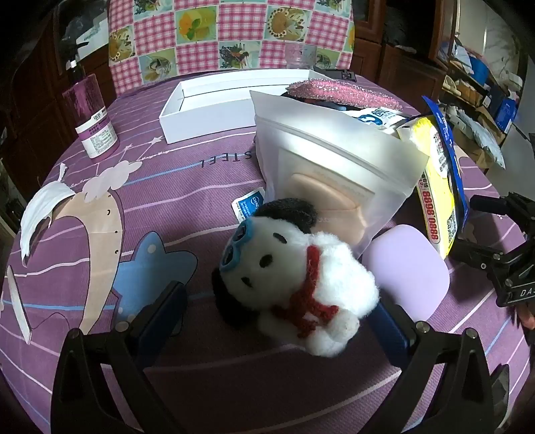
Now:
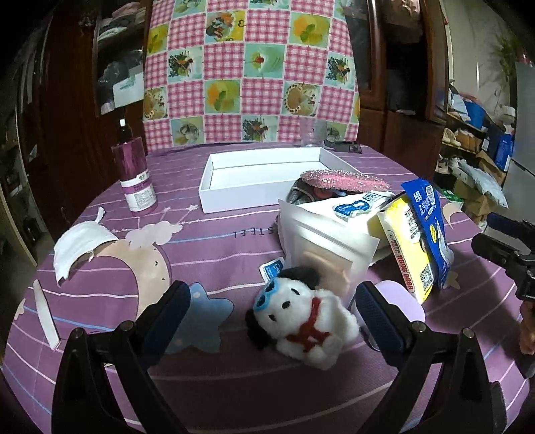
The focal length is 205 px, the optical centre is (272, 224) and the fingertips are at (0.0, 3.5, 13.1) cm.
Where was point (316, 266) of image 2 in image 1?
[313, 197]
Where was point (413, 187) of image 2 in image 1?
[435, 109]
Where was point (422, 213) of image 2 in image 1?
[449, 141]
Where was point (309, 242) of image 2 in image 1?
[302, 159]
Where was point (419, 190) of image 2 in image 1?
[439, 115]
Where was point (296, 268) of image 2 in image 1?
[281, 201]
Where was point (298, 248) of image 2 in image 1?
[284, 171]
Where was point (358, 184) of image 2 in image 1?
[363, 98]
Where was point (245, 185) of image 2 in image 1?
[215, 102]
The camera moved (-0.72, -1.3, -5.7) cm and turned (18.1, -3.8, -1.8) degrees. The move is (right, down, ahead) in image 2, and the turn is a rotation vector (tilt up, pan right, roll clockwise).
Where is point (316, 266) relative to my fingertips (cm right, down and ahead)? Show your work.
Match in image 1: (313, 197)
Lens distortion: small
Without the rotation = (313, 197) rotated by (-18.1, 3.8, 1.8) degrees = (328, 264)
Disparity in x = 328 − 316 = 12 px
Pixels from centre = 328 − 272 = 56 px
Depth = (focal length × move right − pixels from centre × move ahead) ÷ disparity = (205 × (-0.72) − 56 × (-5.7)) ÷ 12 = (-147.6 − (-319.2)) ÷ 12 = 171.6 ÷ 12 = 14.3 cm
Right of the camera ≈ 3.2 cm
Down from the camera ≈ 3.0 cm
From the fingertips = (right, down, depth) − fingertips = (3.2, 3.0, 14.3) − (0.0, 3.5, 13.1) = (3.2, -0.5, 1.2) cm
Between the fingers? maybe
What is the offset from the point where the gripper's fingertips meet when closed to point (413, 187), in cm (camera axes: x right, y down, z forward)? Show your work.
Match in image 1: (435, 109)
Lens distortion: too large to triangulate
Estimated depth ≈ 17.5 cm
Right of the camera ≈ 14.8 cm
Down from the camera ≈ -3.9 cm
From the fingertips = (right, down, depth) − fingertips = (14.8, -3.9, 17.5) − (0.0, 3.5, 13.1) = (14.8, -7.4, 4.4) cm
Between the fingers? no
